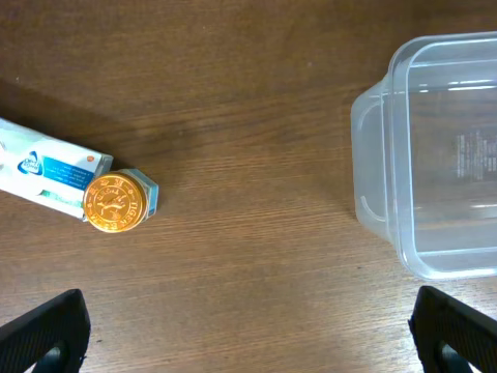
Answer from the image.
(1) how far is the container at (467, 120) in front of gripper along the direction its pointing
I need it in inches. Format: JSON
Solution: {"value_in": 8.2}
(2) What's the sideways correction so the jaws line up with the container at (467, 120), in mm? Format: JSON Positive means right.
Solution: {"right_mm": 180}
